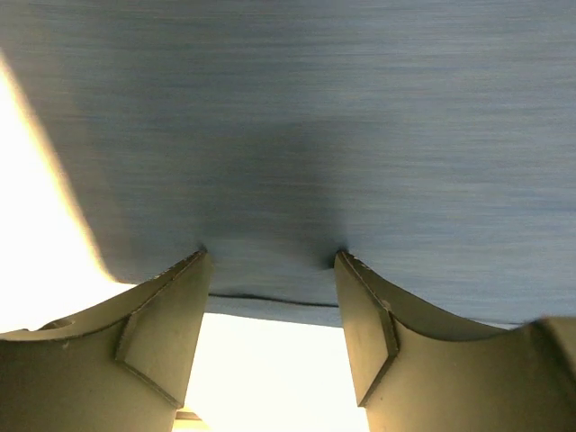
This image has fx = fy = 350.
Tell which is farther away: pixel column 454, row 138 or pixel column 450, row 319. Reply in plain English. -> I think pixel column 454, row 138.
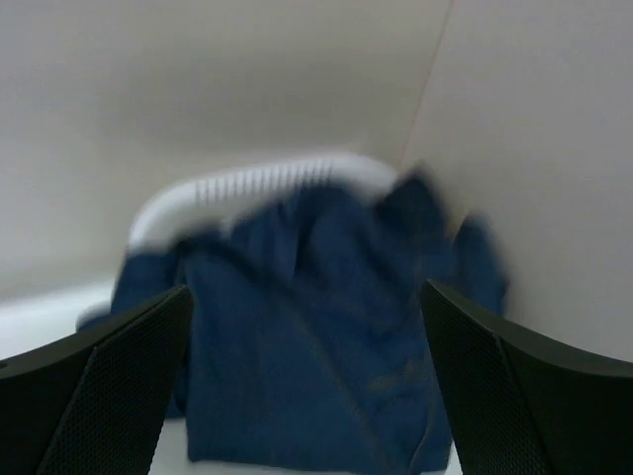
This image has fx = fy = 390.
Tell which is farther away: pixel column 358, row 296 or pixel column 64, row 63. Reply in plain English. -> I think pixel column 358, row 296.
